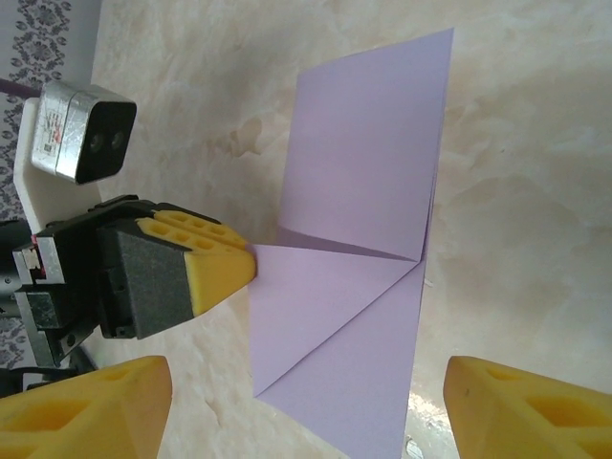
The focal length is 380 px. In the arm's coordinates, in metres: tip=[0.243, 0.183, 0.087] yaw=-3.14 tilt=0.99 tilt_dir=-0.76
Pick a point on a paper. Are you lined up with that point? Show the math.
Paper: pixel (368, 191)
Going straight down, the gripper lands at: (456, 346)
Error right in the image ~ -0.038 m
Error up in the image ~ 0.070 m
Image right, in the arm's axes = (cos(yaw), sin(yaw)) = (cos(-3.14), sin(-3.14)) = (-1.000, -0.002)
Image up, in the arm's axes = (-sin(yaw), cos(yaw)) = (0.002, -1.000)
Move = error right * image right + error up * image up = -0.038 * (-1.000, -0.002) + 0.070 * (0.002, -1.000) = (0.038, -0.070) m
Goal = tip + move = (0.243, 0.183) + (0.038, -0.070) = (0.281, 0.113) m
Length of the move = sqrt(0.038**2 + (-0.070)**2) = 0.080 m
Lined up (within 0.02 m)? 0.080 >= 0.02, so no
